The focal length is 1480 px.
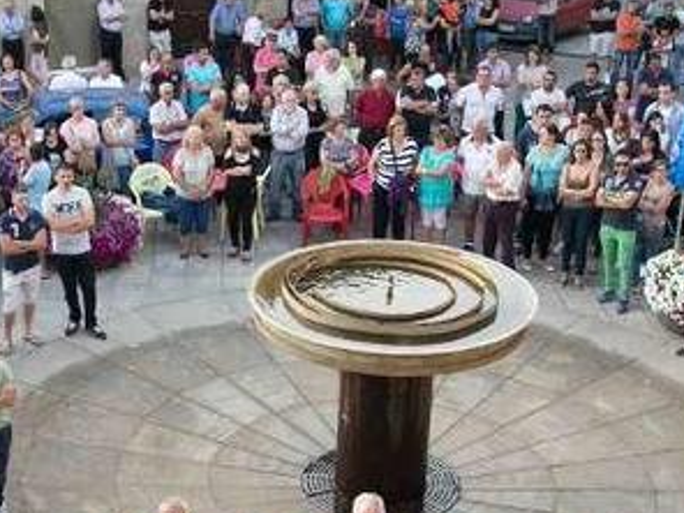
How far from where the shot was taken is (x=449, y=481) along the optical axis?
12.6m

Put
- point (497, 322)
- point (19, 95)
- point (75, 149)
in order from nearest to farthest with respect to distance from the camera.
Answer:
1. point (497, 322)
2. point (75, 149)
3. point (19, 95)

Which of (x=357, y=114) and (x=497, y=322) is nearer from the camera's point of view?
(x=497, y=322)

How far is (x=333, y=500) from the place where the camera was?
1213 cm

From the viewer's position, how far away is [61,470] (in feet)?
40.7

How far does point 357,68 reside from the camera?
2221 cm

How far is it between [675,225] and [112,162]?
6556mm

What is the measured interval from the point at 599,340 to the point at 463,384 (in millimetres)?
1715

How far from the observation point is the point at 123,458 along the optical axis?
41.6 ft

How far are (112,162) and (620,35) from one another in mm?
10725

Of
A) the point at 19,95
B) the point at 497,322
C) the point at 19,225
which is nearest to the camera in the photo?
the point at 497,322

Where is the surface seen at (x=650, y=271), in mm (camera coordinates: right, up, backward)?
(3098, -168, -15617)

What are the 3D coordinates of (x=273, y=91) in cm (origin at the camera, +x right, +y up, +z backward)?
(-85, 201, -1826)

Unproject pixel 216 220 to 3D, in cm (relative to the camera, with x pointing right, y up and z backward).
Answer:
(-155, 44, -1825)

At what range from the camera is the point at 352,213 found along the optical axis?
17.7m

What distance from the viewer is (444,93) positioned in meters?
20.5

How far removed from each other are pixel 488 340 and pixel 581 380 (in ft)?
12.5

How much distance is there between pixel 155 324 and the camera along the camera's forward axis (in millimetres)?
15386

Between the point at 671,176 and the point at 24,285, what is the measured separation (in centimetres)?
689

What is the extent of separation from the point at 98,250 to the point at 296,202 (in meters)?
2.85

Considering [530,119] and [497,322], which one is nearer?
[497,322]

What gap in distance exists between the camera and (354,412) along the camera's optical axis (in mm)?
11692

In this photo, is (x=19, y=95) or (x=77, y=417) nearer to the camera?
(x=77, y=417)
